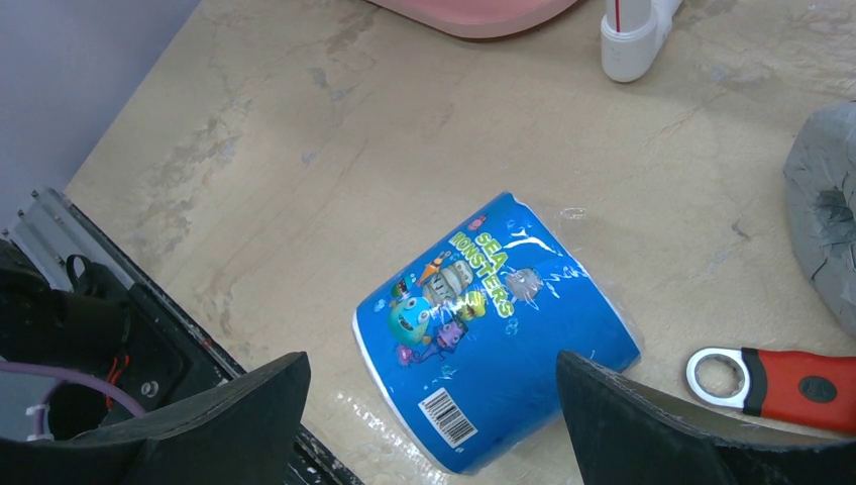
Operator: If you slide a card upward over the picture from the bottom, which of the blue printed roll @ 464,325 or the grey-wrapped paper towel roll @ 822,159 disappears sooner?
Robot: the blue printed roll
Operator: If this photo were flipped horizontally, which side of the grey-wrapped paper towel roll @ 822,159 would the blue printed roll @ 464,325 appear on, left or right?
Robot: right
Operator: Suppose the image were accidentally flipped horizontally. Would the blue printed roll @ 464,325 then show up to the right or left of the grey-wrapped paper towel roll @ 822,159?
Robot: right
Operator: Turn the image a quarter turn anticlockwise: which of the blue printed roll @ 464,325 or the grey-wrapped paper towel roll @ 822,159 is then nearer the right-hand edge?
Robot: the blue printed roll
